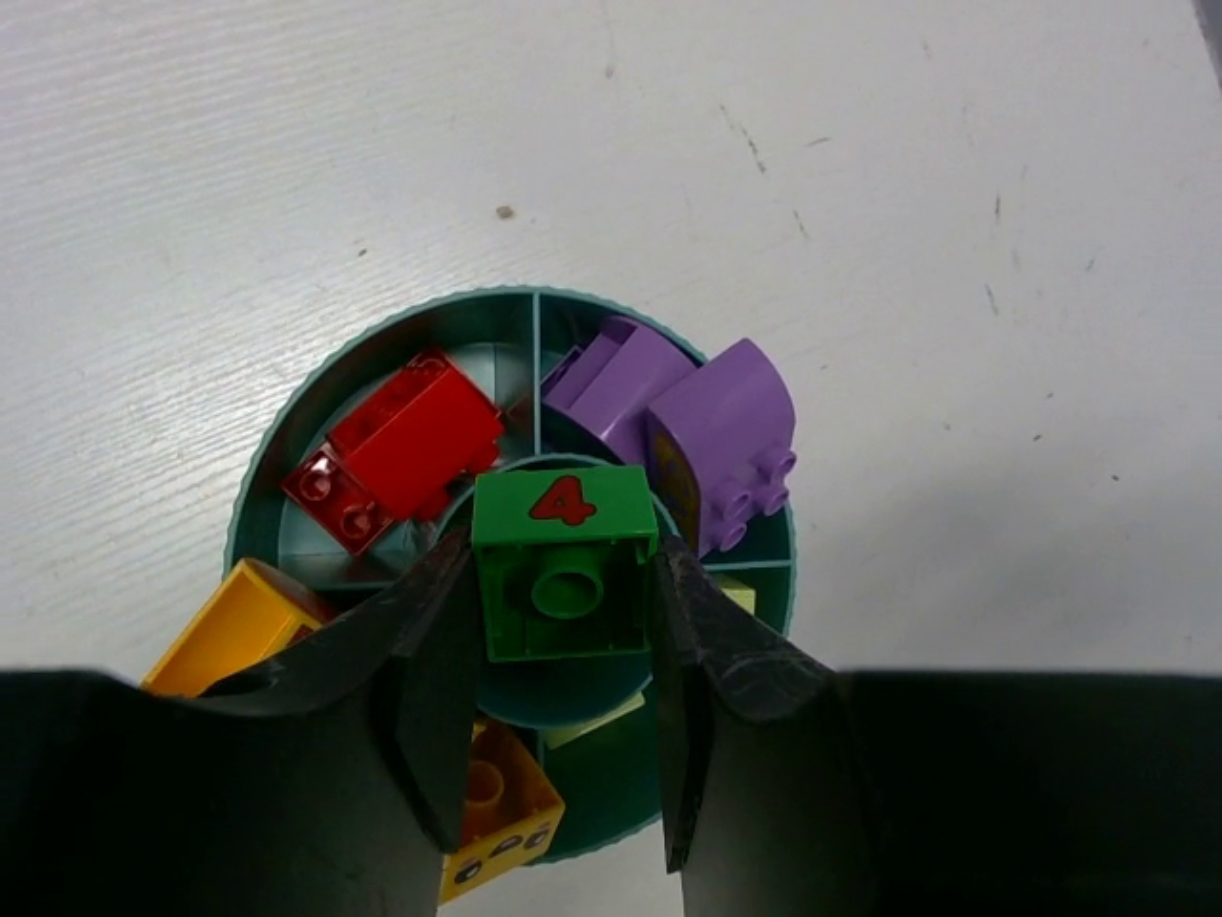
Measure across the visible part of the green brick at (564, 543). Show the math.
True span: about 3.5 cm
Endpoints: (561, 470), (571, 655)
Apparent span = sqrt((571 - 561)^2 + (655 - 470)^2) = 185 px
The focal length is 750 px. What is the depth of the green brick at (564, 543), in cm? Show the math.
Depth = focal length * true span / apparent span = 750 * 3.5 / 185 = 14.2 cm
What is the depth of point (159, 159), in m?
0.254
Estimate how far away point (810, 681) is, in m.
0.077
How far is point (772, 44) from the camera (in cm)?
31.8
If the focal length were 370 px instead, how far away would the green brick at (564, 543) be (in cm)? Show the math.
Depth = focal length * true span / apparent span = 370 * 3.5 / 185 = 7.0 cm
